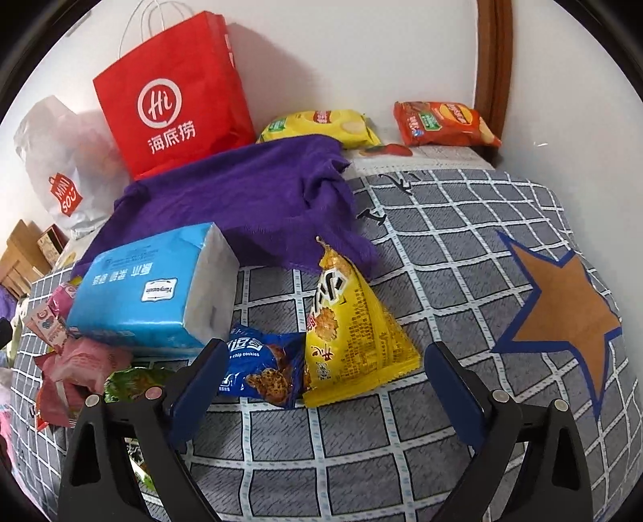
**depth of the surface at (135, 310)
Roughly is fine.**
12 cm

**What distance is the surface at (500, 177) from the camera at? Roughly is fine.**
26 cm

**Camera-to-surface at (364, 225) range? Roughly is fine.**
22 cm

